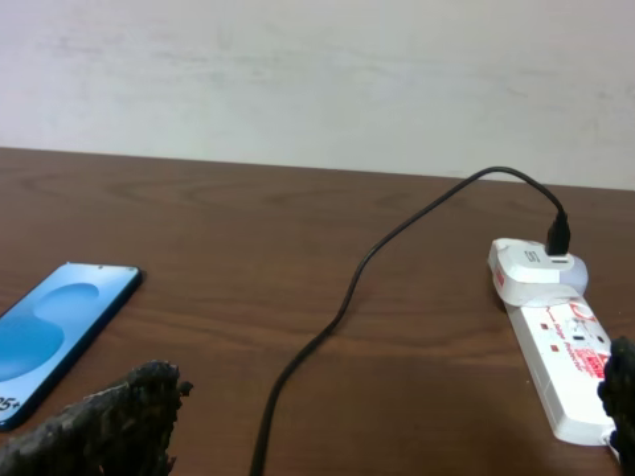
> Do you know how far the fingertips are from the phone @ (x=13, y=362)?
0.309 meters
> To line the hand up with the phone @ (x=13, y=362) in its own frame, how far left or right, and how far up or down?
0.241 meters left, 0.123 meters down
